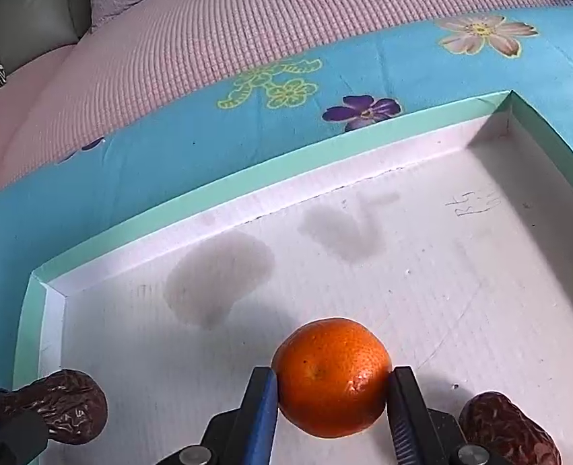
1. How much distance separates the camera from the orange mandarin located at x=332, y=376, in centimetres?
11.3 cm
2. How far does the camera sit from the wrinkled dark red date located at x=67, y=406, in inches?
5.5 in
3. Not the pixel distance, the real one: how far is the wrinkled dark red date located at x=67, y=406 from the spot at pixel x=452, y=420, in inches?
5.7 in
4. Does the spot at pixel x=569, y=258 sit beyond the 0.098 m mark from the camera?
yes
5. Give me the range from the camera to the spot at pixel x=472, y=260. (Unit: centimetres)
16.8 cm
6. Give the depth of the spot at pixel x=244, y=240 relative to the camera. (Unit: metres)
0.213 m
